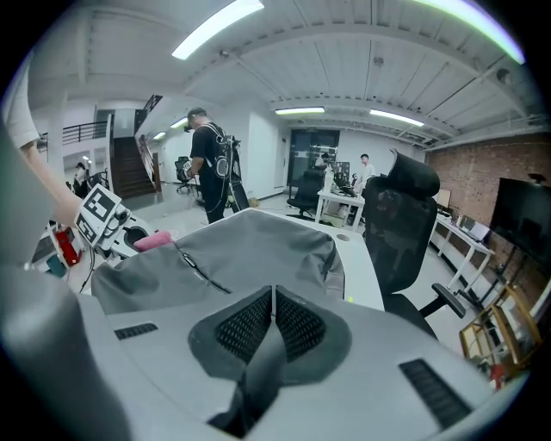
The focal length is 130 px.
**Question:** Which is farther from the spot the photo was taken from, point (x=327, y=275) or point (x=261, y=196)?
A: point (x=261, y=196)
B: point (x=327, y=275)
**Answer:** A

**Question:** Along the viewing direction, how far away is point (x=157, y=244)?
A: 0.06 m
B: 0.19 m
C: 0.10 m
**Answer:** B

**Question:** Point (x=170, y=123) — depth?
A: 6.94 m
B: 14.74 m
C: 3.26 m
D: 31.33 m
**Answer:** C

